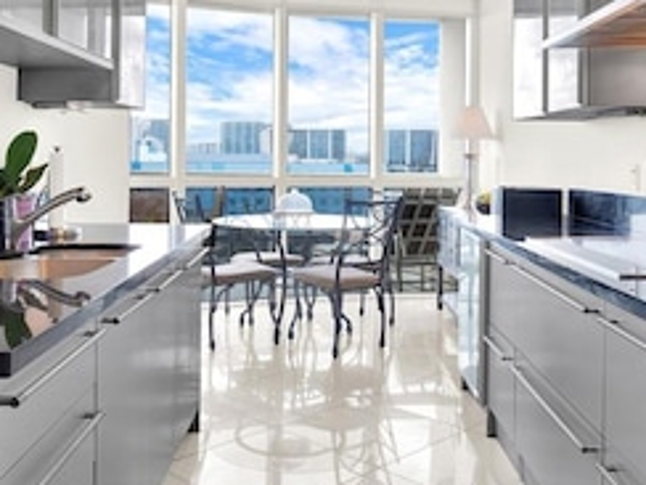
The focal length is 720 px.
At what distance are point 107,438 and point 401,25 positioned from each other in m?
5.23

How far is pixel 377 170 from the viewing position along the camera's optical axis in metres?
6.34

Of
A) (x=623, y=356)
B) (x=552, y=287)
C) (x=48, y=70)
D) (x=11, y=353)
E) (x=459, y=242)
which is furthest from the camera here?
(x=459, y=242)

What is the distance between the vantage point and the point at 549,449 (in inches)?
94.0

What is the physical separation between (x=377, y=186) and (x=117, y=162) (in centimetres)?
250

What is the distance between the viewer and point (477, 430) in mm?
3292

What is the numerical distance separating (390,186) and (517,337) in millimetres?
3750

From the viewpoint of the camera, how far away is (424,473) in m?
2.87

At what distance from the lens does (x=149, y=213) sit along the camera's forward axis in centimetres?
574

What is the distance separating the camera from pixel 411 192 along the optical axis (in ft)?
21.0

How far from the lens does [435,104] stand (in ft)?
21.0

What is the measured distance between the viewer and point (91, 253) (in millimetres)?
2615

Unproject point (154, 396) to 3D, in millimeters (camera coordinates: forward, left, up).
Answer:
(2404, 536, -476)

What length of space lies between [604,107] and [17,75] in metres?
2.43

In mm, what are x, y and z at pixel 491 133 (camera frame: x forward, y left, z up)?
(5261, -1259, 830)

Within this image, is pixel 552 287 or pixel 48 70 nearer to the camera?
pixel 552 287

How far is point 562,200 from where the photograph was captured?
3.52 m

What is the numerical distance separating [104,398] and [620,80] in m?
2.24

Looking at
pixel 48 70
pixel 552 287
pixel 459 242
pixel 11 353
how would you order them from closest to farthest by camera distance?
1. pixel 11 353
2. pixel 552 287
3. pixel 48 70
4. pixel 459 242

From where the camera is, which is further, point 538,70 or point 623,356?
point 538,70

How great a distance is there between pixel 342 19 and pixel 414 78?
0.83m

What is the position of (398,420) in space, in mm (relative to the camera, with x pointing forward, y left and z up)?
(3420, -353, -791)
